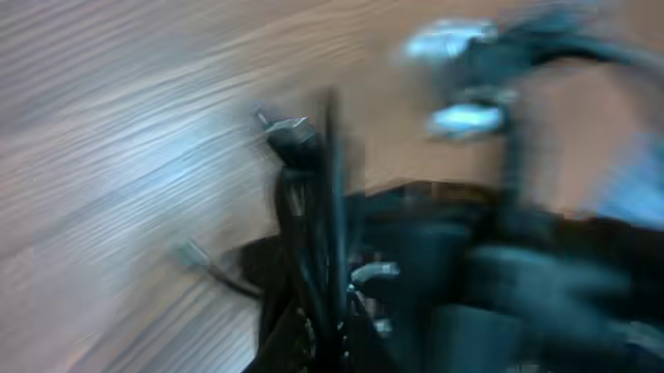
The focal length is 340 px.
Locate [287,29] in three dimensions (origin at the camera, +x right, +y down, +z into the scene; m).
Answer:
(-0.046, -0.161, 0.343)

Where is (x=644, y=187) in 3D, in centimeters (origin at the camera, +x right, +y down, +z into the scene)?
(56.5, 0.0, 60.6)

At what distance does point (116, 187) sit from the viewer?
270 mm

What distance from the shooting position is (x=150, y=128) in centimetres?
28.4

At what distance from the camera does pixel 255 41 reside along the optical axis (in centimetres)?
32.8

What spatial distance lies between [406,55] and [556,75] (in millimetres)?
289

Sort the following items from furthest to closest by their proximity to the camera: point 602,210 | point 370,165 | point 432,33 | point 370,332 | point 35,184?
1. point 602,210
2. point 432,33
3. point 370,165
4. point 35,184
5. point 370,332

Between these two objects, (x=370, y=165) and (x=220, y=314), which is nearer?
(x=220, y=314)

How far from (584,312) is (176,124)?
0.300 m

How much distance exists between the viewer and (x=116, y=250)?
0.266 meters

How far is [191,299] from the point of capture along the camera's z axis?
28.6 cm

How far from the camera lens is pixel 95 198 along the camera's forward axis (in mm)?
264

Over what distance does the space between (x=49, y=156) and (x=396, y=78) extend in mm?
339

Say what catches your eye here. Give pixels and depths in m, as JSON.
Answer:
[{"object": "small greyish plug", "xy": [193, 253], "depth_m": 0.289}]

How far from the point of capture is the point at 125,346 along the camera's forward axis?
0.263m

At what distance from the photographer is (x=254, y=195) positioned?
31.5 centimetres
